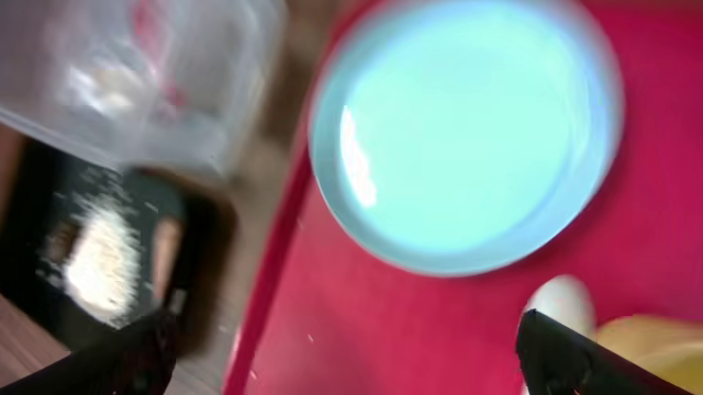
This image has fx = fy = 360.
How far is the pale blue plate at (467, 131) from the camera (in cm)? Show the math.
Real size ≈ 19.2 cm
Edge pixels: (311, 138), (620, 138)
Size in pixels = 620 - 311 = 309 px
Depth = focal length * real size / size in pixels = 360 * 19.2 / 309 = 22.4 cm
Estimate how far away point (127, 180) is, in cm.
37.0
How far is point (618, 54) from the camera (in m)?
0.208
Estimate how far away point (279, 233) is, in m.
0.285
